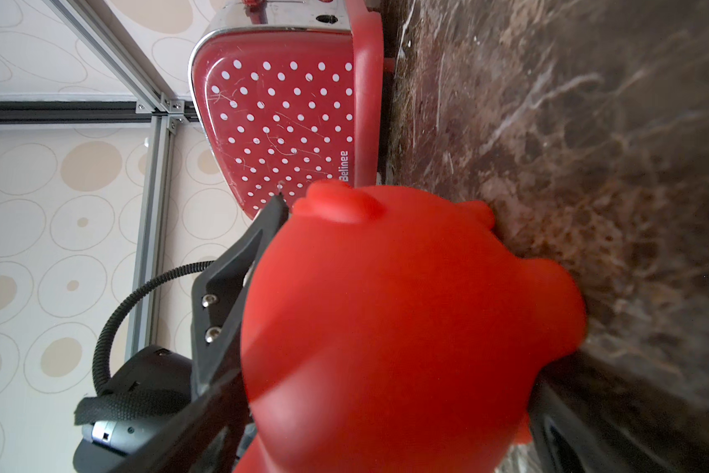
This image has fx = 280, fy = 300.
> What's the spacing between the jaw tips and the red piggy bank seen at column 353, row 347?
1.2 inches
